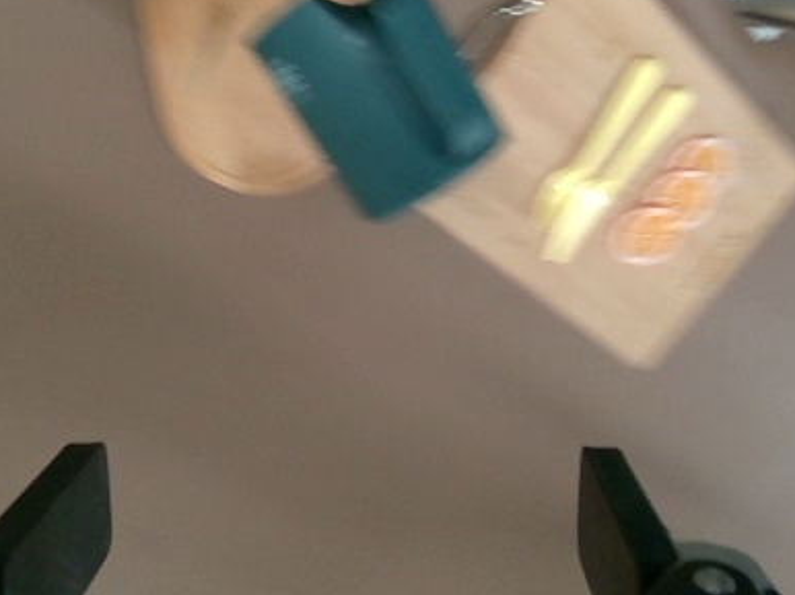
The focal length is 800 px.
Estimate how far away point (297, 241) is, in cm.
60.8
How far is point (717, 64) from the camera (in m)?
0.672
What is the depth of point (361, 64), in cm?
30.3
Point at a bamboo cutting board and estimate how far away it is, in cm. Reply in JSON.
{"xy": [563, 58], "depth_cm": 60.8}
